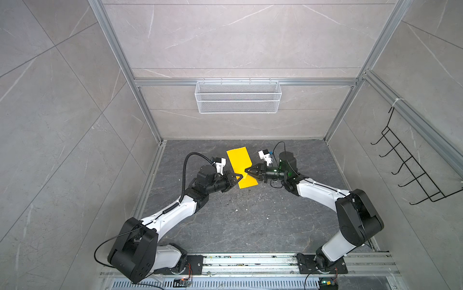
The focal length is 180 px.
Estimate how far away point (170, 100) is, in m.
1.05
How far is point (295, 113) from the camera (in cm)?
111.6
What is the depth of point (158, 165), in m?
1.10
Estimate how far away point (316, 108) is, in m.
1.09
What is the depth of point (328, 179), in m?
1.03
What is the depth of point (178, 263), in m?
0.64
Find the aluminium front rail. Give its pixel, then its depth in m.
(364, 265), 0.763 m
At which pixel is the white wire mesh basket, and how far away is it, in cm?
(260, 99), 90.4 cm
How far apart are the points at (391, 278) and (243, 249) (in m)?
0.61
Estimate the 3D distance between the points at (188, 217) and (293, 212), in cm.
53.5
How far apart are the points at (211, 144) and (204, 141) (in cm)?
5.4
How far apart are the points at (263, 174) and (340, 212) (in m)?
0.31
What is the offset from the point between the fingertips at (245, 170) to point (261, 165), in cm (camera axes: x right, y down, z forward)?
6.6, -2.7, -6.7
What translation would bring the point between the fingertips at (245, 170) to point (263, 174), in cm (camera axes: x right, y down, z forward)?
7.3, 0.6, -8.3
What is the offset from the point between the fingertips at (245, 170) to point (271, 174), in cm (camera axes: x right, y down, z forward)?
10.8, 1.0, -6.3
